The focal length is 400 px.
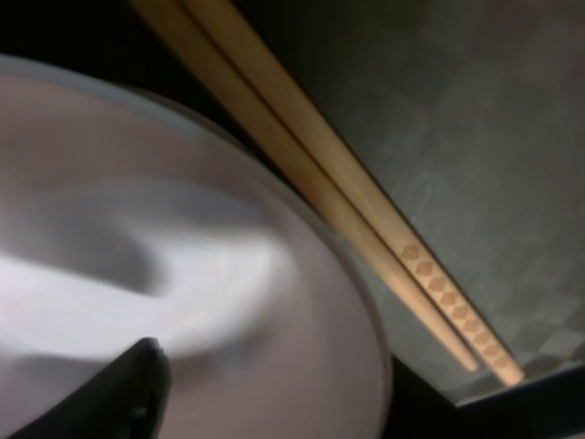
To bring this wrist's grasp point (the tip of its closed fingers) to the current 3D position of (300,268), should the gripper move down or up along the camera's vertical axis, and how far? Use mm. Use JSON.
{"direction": "up", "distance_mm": 22}

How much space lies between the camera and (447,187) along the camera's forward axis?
4.11 inches

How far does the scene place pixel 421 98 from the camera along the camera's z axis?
92 mm

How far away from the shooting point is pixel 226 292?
0.333ft

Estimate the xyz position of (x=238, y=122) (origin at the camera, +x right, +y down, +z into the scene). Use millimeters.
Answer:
(-12, -22, 88)

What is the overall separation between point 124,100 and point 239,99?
24 millimetres

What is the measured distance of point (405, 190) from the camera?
0.340 ft

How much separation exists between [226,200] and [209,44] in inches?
1.28

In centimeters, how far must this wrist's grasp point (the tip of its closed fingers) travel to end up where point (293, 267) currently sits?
2.4

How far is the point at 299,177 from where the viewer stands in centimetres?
9.4

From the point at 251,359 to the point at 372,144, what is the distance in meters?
0.07

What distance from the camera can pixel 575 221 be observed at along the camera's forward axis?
4.49 inches

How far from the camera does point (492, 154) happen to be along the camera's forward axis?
10.1 cm

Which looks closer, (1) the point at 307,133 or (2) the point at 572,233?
(1) the point at 307,133

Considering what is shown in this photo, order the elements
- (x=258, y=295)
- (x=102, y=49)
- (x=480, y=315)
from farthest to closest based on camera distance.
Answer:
(x=480, y=315), (x=258, y=295), (x=102, y=49)

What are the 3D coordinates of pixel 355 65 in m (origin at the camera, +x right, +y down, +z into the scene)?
(0.013, -0.033, 0.087)

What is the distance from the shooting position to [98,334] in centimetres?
10.5

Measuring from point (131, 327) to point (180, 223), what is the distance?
37 mm

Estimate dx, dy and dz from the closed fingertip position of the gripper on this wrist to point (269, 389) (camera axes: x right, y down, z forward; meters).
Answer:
(0.002, 0.011, 0.010)

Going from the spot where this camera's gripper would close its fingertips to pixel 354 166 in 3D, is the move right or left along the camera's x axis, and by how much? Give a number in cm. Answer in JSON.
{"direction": "right", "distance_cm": 2.3}

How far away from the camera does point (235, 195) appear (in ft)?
0.29

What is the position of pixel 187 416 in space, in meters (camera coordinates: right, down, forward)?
(-0.031, 0.057, 0.113)

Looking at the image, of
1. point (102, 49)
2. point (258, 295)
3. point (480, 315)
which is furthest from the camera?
point (480, 315)

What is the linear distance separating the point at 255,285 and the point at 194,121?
43 millimetres

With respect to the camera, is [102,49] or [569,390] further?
[569,390]

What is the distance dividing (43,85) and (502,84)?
0.10 metres

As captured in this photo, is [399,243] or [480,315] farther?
[480,315]
